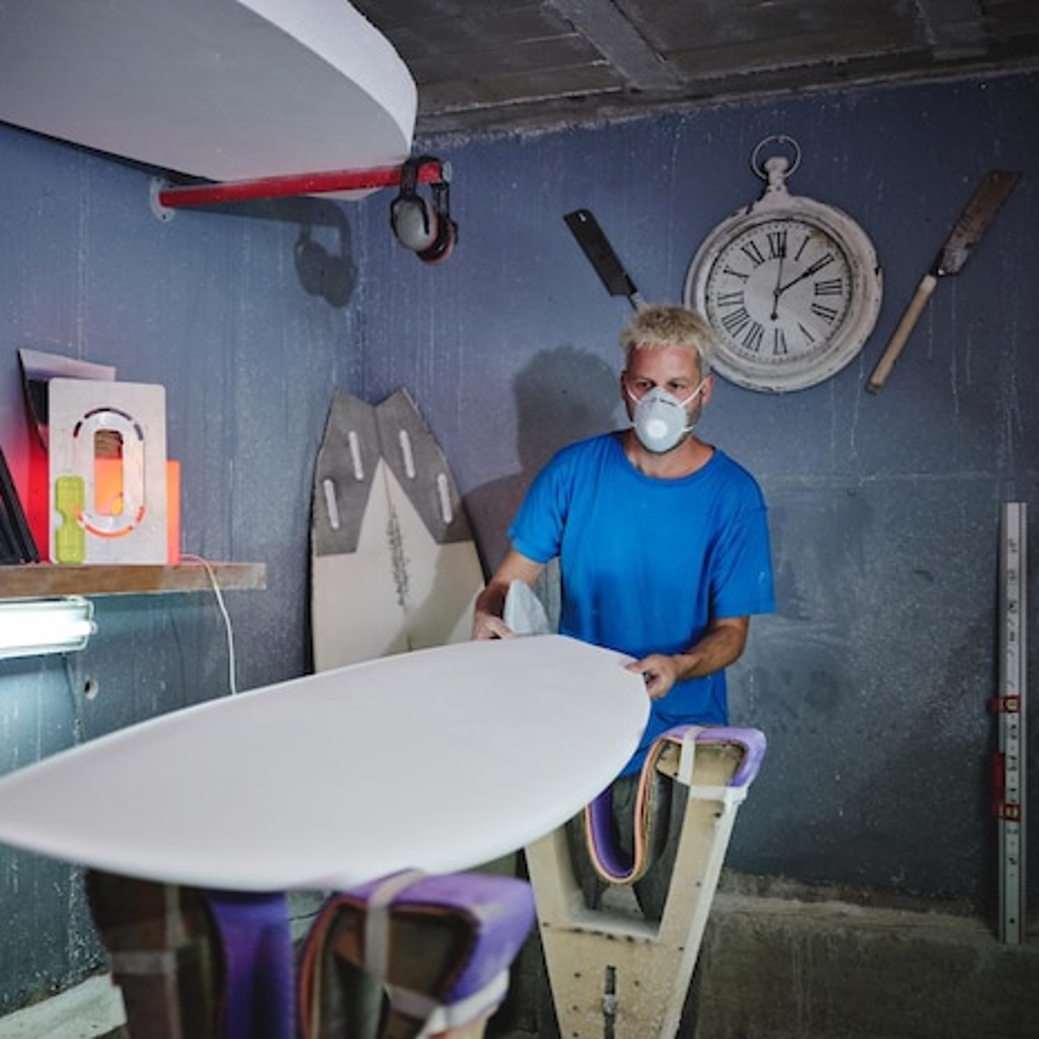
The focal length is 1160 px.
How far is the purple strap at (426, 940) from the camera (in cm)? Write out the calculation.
Endpoints: (315, 923), (534, 923)
True size ≈ 17.8 cm
Size in pixels = 534 − 315 = 219 px
Depth = focal length × true size / size in pixels = 1160 × 17.8 / 219 = 94.3 cm
